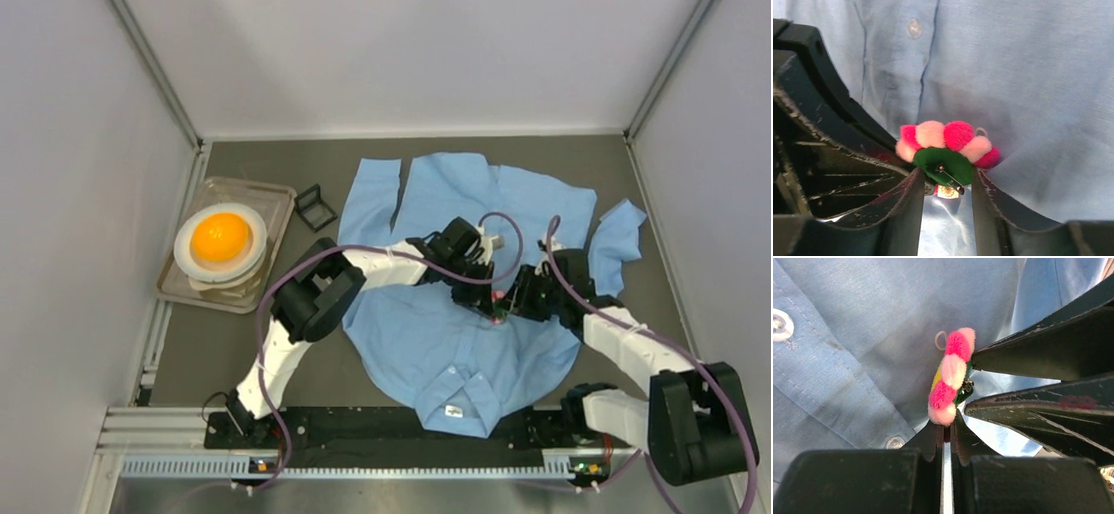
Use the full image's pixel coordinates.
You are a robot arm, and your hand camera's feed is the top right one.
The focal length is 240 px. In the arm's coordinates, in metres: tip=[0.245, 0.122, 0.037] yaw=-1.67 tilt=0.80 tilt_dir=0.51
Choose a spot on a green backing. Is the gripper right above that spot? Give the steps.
Green backing: pixel (941, 162)
Going straight down, the gripper lands at: (947, 171)
Gap right in the image ~ -0.002 m
Gap up in the image ~ 0.007 m
Image right, in the arm's axes = (cos(yaw), sin(yaw)) = (cos(-1.67), sin(-1.67)) = (-0.099, -0.995)
Image up, in the arm's axes = (-sin(yaw), cos(yaw)) = (0.995, -0.099)
Move = gap right * image right + gap up * image up = -0.002 * (-0.099, -0.995) + 0.007 * (0.995, -0.099) = (0.007, 0.001) m
New position = tip + move = (0.245, 0.122) + (0.007, 0.001) = (0.252, 0.123) m
Length of the move = sqrt(0.007**2 + 0.001**2) = 0.007 m
Lined up (within 0.02 m)? 0.007 < 0.02, so yes
